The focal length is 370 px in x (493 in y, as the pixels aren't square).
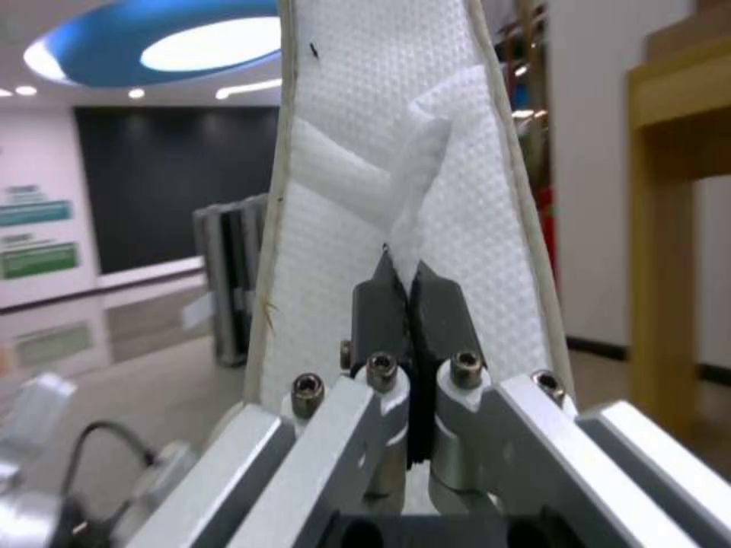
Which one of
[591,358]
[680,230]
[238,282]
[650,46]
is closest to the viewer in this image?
[650,46]

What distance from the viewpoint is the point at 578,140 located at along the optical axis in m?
1.547

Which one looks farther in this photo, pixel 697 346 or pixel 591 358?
pixel 591 358

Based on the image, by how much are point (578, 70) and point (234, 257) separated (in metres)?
1.838

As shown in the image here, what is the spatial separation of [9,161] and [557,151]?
610.3 centimetres

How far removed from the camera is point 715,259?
48.92 inches

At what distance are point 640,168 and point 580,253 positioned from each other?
2.715ft

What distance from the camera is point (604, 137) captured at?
1458 mm

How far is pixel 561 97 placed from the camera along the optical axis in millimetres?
1579

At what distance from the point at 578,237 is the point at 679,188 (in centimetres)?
64.4

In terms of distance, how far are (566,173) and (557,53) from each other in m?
0.391

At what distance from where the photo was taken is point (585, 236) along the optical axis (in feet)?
5.174

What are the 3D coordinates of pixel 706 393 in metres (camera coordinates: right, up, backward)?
(1.099, -0.292, -1.170)

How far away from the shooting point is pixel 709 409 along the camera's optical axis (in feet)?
3.591

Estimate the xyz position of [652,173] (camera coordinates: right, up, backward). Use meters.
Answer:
(0.686, 0.181, -0.868)

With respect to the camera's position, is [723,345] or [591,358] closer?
[723,345]

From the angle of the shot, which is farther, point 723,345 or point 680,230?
point 723,345

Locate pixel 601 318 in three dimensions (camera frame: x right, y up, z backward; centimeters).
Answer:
(100.8, -14.4, -155.8)

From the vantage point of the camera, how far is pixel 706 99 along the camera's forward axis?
2.463 feet

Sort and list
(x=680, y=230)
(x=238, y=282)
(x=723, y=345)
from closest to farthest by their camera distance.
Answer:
(x=680, y=230)
(x=723, y=345)
(x=238, y=282)

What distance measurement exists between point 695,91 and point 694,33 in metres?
0.092

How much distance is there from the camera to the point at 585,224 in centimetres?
156.6

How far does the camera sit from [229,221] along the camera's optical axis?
2.117 m
